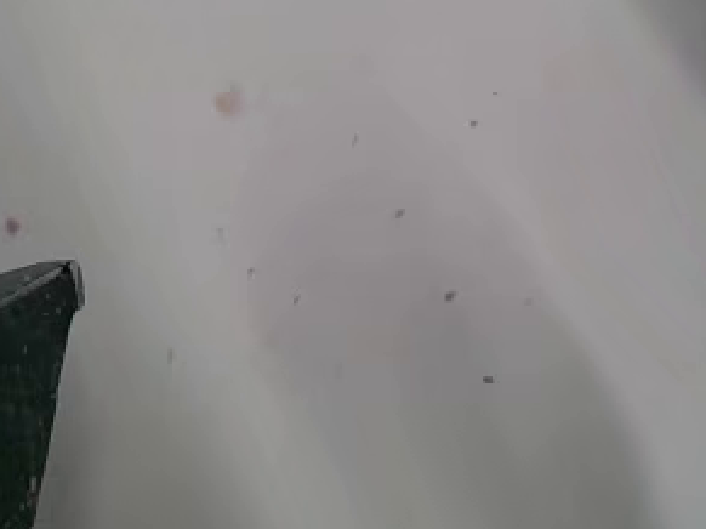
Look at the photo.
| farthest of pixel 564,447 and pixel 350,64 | Pixel 350,64. |
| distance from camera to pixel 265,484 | 136 mm. |
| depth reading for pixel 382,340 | 144 mm. |
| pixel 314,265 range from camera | 148 mm. |
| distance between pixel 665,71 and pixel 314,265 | 71 mm. |
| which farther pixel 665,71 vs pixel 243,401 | Pixel 665,71. |
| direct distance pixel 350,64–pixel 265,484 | 71 mm. |
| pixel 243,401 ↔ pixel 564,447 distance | 46 mm. |
